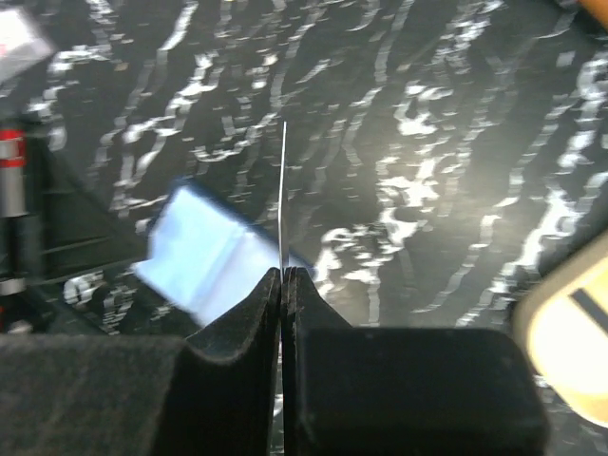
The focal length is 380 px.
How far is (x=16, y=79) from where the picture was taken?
0.38m

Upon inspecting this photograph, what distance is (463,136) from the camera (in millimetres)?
291

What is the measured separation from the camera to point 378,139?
0.30 metres

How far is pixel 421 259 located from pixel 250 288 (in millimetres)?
146

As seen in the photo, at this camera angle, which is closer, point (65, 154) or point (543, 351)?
point (543, 351)

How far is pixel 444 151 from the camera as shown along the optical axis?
0.29 meters

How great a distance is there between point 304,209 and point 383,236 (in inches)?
2.77

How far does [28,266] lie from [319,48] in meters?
0.27

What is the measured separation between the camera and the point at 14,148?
0.20 metres

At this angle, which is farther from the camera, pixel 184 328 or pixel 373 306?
pixel 184 328

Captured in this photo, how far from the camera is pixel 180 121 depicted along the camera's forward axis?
13.47 inches

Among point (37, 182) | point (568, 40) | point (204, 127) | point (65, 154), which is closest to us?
point (37, 182)

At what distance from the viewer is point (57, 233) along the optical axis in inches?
9.57

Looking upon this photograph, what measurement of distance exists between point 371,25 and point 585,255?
0.24 m

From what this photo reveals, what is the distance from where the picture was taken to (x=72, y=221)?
247mm

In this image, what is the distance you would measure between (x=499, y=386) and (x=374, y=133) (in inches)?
11.30

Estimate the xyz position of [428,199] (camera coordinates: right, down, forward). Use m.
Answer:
(0.100, -0.026, 0.300)

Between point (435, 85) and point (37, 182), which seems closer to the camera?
point (37, 182)

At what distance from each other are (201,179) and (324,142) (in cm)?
11.7

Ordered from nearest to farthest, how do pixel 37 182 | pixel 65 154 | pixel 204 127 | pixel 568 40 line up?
1. pixel 37 182
2. pixel 568 40
3. pixel 204 127
4. pixel 65 154

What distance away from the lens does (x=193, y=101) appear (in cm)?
33.8

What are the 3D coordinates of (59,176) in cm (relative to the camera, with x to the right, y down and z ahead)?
(-15.1, -3.4, 22.8)

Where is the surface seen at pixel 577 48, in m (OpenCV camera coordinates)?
(0.199, -0.133, 0.270)
